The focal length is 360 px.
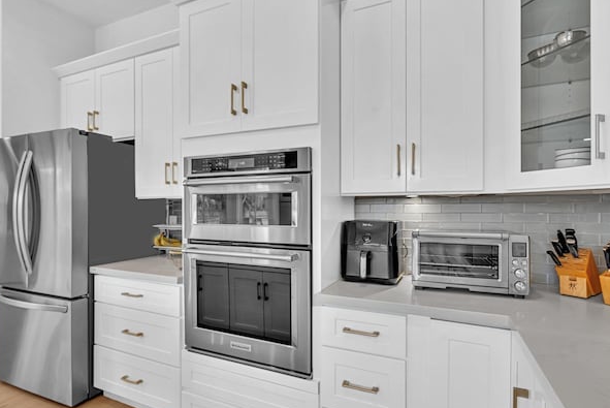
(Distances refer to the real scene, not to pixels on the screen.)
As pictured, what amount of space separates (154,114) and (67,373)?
71.2 inches

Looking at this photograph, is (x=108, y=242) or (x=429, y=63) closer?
(x=429, y=63)

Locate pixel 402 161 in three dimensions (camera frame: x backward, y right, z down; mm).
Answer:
(-1841, 492, -214)

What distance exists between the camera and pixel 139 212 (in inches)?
110

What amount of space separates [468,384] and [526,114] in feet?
3.77

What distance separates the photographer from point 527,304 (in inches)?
58.9

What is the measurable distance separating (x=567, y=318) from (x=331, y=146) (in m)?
1.22

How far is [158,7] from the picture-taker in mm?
3080

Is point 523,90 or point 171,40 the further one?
point 171,40

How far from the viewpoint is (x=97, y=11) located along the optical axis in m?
3.15

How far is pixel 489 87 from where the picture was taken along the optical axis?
168 cm

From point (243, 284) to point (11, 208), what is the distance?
1867 mm

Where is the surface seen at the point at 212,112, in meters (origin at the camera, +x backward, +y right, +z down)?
(-2.03, -0.52, -0.51)

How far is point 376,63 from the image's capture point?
1.90m

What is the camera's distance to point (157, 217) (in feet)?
9.78

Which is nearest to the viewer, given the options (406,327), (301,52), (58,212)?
(406,327)

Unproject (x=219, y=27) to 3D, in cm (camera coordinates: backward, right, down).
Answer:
(-201, -47, -97)

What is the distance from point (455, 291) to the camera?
1.70 metres

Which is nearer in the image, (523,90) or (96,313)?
(523,90)

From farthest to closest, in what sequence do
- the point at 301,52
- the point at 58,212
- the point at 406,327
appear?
the point at 58,212
the point at 301,52
the point at 406,327

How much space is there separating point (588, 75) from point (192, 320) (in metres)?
2.13

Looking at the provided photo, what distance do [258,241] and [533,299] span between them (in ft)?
4.24

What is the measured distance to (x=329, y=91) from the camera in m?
1.85
